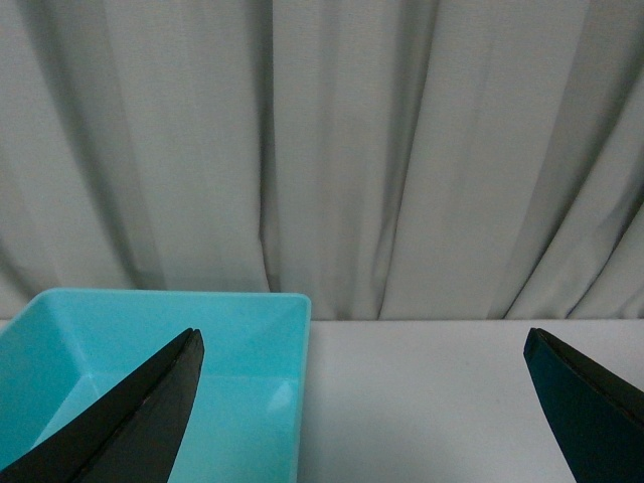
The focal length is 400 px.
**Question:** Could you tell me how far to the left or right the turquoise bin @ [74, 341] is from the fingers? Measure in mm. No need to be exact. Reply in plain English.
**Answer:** About 247 millimetres left, I think.

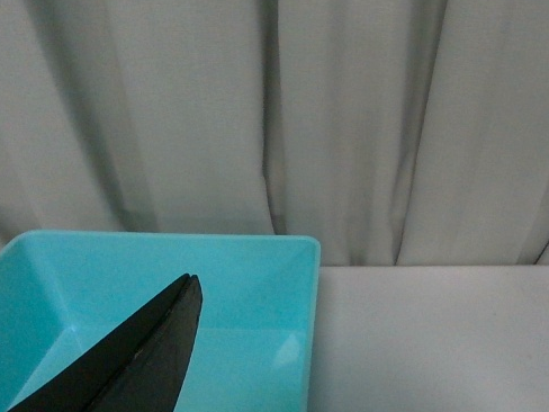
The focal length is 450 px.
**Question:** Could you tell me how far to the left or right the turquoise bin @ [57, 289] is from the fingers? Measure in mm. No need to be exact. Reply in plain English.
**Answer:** About 247 millimetres left, I think.

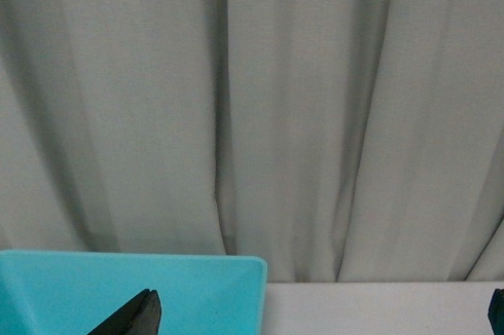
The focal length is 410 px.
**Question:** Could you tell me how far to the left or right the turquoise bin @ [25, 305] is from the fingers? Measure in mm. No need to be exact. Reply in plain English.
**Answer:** About 250 millimetres left, I think.

